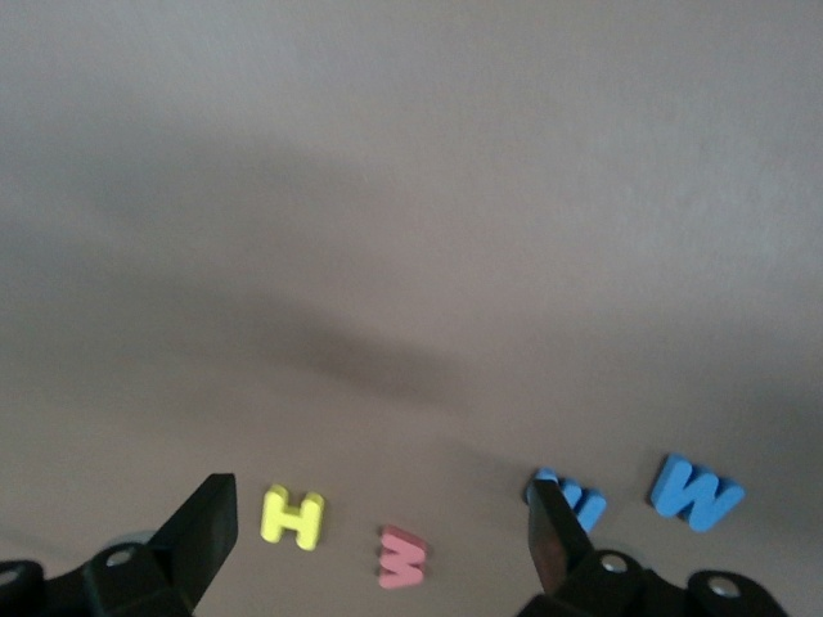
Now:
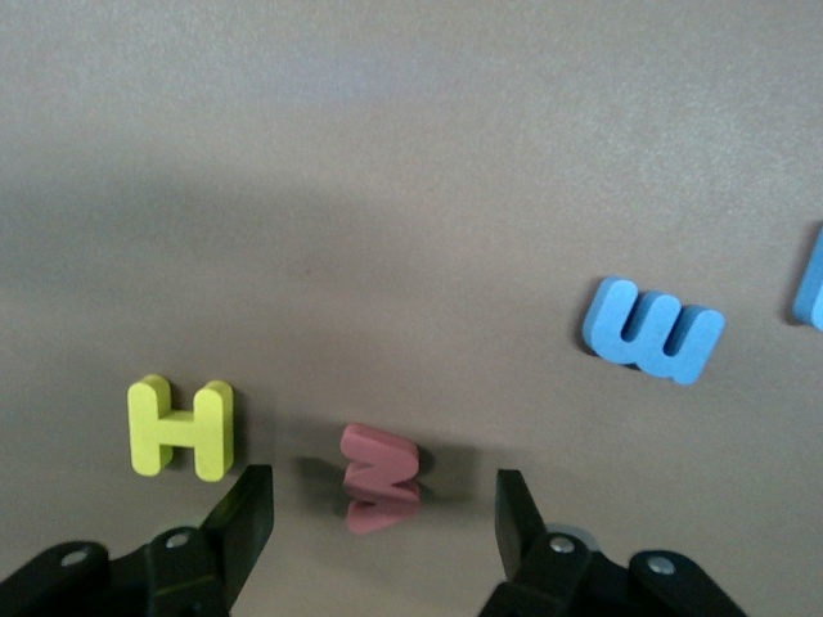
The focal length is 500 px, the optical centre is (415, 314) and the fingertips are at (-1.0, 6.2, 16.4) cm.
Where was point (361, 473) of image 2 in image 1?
[390, 556]
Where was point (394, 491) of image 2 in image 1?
[409, 568]
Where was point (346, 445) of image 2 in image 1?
[384, 539]
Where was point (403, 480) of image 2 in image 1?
[415, 562]
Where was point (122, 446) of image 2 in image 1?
[255, 521]
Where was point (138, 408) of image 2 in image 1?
[269, 504]
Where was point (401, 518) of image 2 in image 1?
[411, 583]
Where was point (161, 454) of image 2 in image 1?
[279, 531]
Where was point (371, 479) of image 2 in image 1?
[396, 560]
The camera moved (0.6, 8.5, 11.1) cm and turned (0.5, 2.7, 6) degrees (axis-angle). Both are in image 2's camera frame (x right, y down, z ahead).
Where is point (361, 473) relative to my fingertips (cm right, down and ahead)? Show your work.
Same point in image 1: (390, 556)
Lens distortion: small
With the camera's turn undone = (390, 556) rotated by (-0.5, -2.7, -6) degrees = (392, 564)
Shift in y = 564 − 473 = 91 px
Pixels from centre = 564 − 314 = 250 px
Depth = (focal length × move down − pixels from centre × move ahead) / shift = (500 × 8.5 − 250 × 11.1) / 91 = (4250 − 2775) / 91 = 1475 / 91 = 16.2 cm
Right of the camera = (x − centre x) × depth / focal length = (361 − 415) × 16.2 / 500 = -1.7 cm
Down from the camera = (y − centre y) × depth / focal length = (473 − 314) × 16.2 / 500 = 5.2 cm
Offset = (right, down, depth) − fingertips = (-1.7, 5.2, 16.2) − (-1.0, 6.2, 16.4) = (-0.7, -1.0, -0.2) cm
Would closing now pinch that exact spot? maybe
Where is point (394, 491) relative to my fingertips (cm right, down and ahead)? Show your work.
Same point in image 1: (409, 568)
Lens distortion: small
With the camera's turn undone = (409, 568) rotated by (-0.5, -2.7, -6) degrees = (412, 574)
Shift in y = 574 − 491 = 83 px
Pixels from centre = 574 − 314 = 260 px
Depth = (focal length × move down − pixels from centre × move ahead) / shift = (500 × 8.5 − 260 × 11.1) / 83 = (4250 − 2886) / 83 = 1364 / 83 = 16.4 cm
Right of the camera = (x − centre x) × depth / focal length = (394 − 415) × 16.4 / 500 = -0.7 cm
Down from the camera = (y − centre y) × depth / focal length = (491 − 314) × 16.4 / 500 = 5.8 cm
Offset = (right, down, depth) − fingertips = (-0.7, 5.8, 16.4) − (-1.0, 6.2, 16.4) = (0.3, -0.4, 0.0) cm
Would closing now pinch that exact spot? yes
